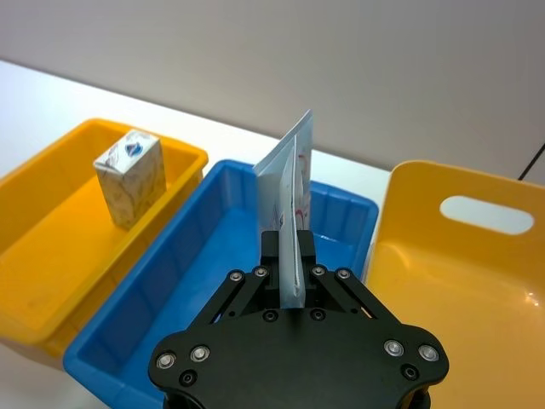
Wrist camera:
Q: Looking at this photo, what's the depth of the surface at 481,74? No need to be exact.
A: 36 centimeters
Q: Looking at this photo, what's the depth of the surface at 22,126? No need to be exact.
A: 55 centimeters
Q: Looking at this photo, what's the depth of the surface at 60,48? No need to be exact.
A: 61 centimeters
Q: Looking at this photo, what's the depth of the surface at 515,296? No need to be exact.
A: 34 centimeters
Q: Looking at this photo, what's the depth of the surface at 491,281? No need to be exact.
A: 36 centimeters
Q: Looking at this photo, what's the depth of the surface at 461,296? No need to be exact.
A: 35 centimeters
